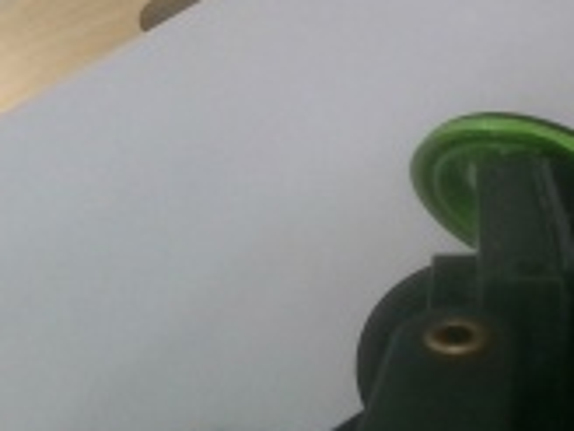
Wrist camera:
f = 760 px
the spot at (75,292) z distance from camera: 0.262 m
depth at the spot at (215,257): 0.267 m
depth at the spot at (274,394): 0.232 m
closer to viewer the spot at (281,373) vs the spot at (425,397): the spot at (425,397)
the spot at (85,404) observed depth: 0.237 m
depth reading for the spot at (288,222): 0.275 m
